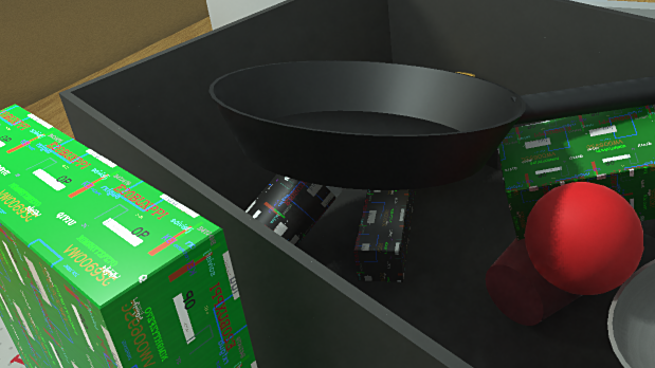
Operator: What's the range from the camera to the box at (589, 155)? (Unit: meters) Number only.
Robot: 0.552
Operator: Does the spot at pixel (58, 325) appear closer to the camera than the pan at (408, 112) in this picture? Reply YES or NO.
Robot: YES
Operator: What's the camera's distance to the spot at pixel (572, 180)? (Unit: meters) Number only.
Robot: 0.545
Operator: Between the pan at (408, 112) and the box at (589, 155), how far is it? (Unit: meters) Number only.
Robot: 0.163
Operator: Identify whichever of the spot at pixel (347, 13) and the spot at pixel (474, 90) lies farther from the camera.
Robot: spot at pixel (347, 13)
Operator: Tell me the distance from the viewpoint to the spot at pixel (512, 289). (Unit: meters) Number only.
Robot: 0.597
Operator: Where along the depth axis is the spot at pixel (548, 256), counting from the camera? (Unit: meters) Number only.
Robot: 0.500
